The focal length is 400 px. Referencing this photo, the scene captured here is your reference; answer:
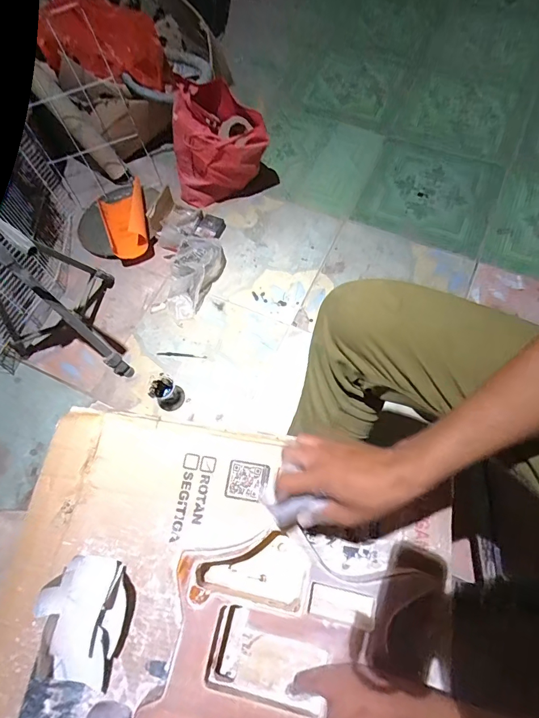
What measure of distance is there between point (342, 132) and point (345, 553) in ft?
4.501

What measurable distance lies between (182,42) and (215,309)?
1075 millimetres

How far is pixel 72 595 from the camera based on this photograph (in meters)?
0.464

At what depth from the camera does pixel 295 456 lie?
0.428 metres

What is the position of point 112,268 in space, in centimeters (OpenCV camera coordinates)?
(-46.3, -26.6, 118.0)

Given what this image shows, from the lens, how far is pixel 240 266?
1173 mm

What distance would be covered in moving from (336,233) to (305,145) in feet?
1.369

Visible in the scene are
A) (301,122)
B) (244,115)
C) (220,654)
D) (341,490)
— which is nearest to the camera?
(341,490)

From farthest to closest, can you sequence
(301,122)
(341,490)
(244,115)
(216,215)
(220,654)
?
1. (301,122)
2. (216,215)
3. (244,115)
4. (220,654)
5. (341,490)

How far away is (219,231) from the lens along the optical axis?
1.204m

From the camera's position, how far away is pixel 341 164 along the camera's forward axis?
1347mm

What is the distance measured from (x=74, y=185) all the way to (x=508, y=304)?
1.372 metres

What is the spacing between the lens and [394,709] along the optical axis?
0.369 m

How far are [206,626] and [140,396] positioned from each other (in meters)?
0.689

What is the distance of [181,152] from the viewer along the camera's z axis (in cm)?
112.9

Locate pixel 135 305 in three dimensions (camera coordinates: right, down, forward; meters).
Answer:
(-0.384, -0.152, 1.147)

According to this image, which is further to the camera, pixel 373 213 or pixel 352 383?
pixel 373 213

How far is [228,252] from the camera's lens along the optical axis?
119.4cm

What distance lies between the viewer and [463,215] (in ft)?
3.907

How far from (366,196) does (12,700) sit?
127.9 centimetres

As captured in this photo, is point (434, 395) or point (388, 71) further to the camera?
point (388, 71)

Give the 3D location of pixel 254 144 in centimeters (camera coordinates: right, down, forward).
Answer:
(-4.1, -58.7, 109.6)

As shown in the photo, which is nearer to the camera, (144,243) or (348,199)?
(144,243)
